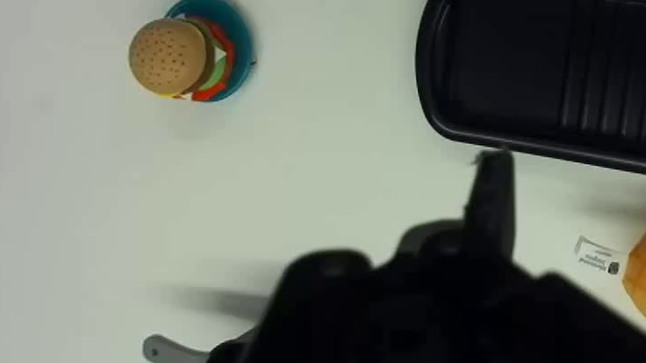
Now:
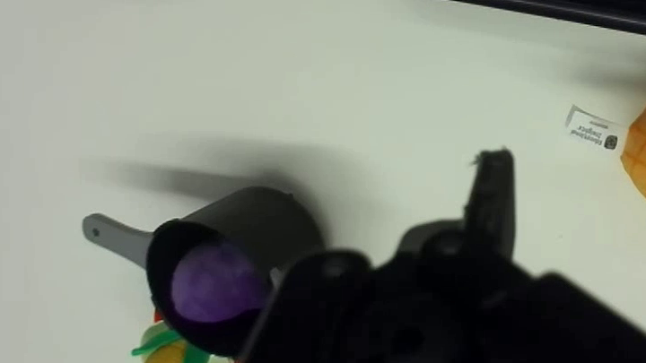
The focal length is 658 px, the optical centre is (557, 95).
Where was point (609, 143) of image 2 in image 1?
[612, 269]
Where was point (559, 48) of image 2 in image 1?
[568, 184]
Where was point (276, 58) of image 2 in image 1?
[323, 193]
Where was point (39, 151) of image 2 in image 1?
[105, 277]
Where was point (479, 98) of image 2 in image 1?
hidden
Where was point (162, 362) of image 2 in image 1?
out of view
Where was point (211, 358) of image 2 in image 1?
out of view
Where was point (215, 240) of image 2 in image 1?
hidden
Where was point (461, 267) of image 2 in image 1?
on the gripper
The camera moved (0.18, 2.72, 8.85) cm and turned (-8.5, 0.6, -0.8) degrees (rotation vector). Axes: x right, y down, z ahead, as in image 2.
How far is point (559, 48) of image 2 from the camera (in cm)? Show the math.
Same point in image 1: (568, 184)
Lens distortion: small
With the camera's turn undone = (568, 184) rotated by (8.5, -0.6, 0.8) degrees = (560, 86)
Disparity in y = 86 - 48 = 38 px
Pixels from centre = 86 - 95 = -9 px
Depth = (focal length * move down - pixels from centre * move ahead) / disparity = (658 * 2.72 - (-9) * 8.85) / 38 = (1789.76 - (-79.65)) / 38 = 1869.41 / 38 = 49.2 cm
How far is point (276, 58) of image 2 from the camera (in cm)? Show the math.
Same point in image 1: (323, 193)
Lens distortion: small
With the camera's turn undone = (323, 193) rotated by (8.5, -0.6, 0.8) degrees = (317, 92)
Disparity in x = 317 - 276 = 41 px
Pixels from centre = 317 - 557 = -240 px
Depth = (focal length * move right - pixels from centre * move ahead) / disparity = (658 * 0.18 - (-240) * 8.85) / 41 = (118.44 - (-2124)) / 41 = 2242.44 / 41 = 54.7 cm
